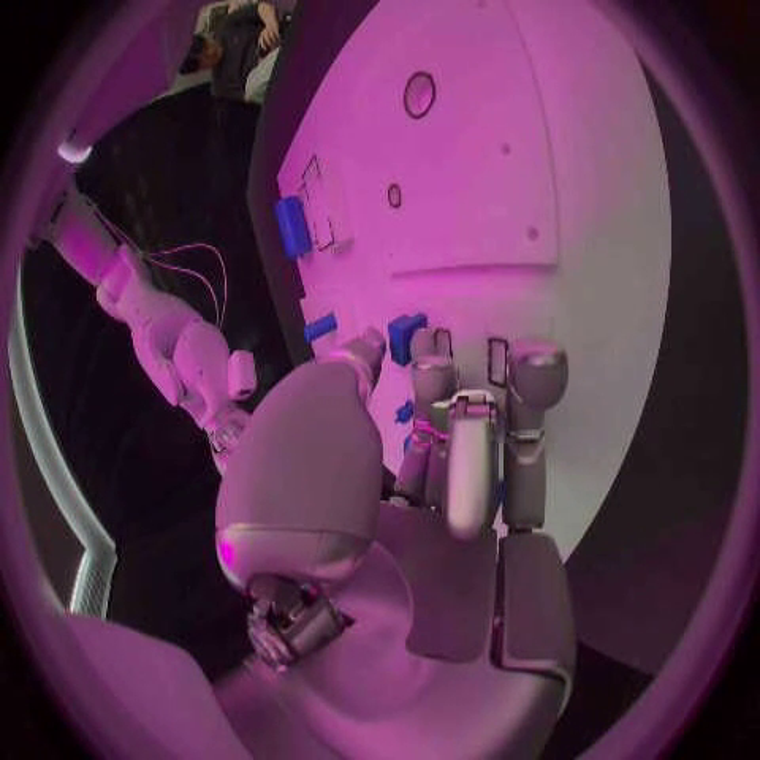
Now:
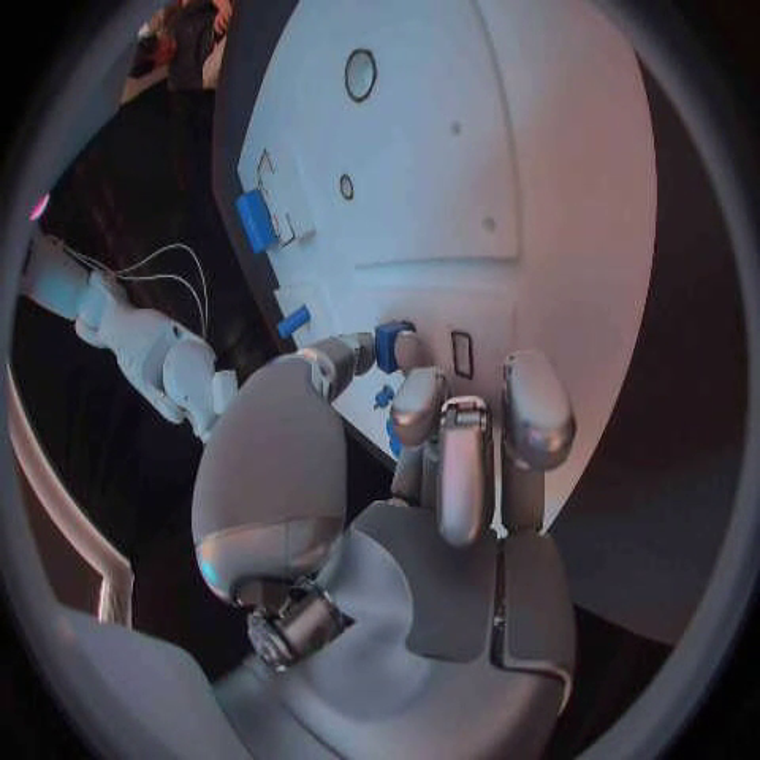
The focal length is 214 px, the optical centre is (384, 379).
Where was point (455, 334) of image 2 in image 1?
[492, 341]
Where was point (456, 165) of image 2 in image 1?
[504, 180]
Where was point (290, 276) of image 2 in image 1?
[319, 282]
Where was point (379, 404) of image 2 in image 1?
[400, 419]
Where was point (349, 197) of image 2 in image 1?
[396, 205]
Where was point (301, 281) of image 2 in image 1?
[331, 287]
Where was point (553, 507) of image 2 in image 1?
[574, 531]
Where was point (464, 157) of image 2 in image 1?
[511, 174]
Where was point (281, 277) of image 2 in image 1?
[308, 285]
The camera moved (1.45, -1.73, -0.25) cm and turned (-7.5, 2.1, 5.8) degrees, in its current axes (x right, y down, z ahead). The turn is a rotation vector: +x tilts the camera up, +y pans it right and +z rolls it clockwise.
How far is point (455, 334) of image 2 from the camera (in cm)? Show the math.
Match in image 1: (492, 341)
Lens distortion: too large to triangulate
Estimated depth: about 10.9 cm
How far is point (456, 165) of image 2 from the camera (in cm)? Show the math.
Match in image 1: (504, 180)
Lens distortion: too large to triangulate
Estimated depth: about 6.3 cm
